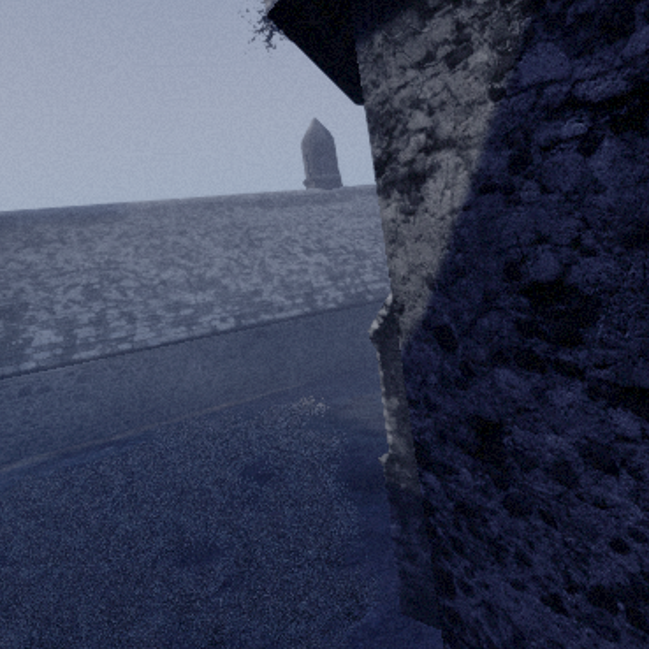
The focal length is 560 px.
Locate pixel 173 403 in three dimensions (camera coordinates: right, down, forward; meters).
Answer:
(-5.63, 2.83, 22.56)

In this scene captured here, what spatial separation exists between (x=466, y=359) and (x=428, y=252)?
737 mm

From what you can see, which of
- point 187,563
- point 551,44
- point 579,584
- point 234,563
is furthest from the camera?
point 187,563

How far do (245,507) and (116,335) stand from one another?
462 inches

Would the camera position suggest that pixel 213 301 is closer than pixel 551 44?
No

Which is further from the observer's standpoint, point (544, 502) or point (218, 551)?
point (218, 551)

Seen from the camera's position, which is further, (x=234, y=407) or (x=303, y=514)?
(x=234, y=407)

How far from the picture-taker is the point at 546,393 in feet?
9.79

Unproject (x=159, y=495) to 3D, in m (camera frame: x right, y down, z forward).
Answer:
(-3.66, 3.74, 13.76)

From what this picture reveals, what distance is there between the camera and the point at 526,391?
3109 millimetres

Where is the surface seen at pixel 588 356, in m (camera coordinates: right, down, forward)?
(1.29, 0.15, 2.68)

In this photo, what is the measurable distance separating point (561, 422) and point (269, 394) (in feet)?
68.9

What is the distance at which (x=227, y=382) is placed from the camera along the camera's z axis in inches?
921

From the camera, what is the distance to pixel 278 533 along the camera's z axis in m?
11.0

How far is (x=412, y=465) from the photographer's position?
7866 millimetres

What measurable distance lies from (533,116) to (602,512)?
2.00m

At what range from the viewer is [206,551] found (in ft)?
37.9

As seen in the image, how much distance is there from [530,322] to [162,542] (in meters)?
10.5

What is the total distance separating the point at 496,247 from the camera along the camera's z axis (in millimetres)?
3072

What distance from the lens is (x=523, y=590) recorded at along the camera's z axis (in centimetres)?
350

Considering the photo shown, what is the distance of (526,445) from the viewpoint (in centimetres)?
321

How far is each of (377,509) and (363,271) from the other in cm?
1656

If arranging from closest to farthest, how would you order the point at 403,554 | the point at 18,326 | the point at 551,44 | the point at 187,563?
the point at 551,44, the point at 403,554, the point at 187,563, the point at 18,326
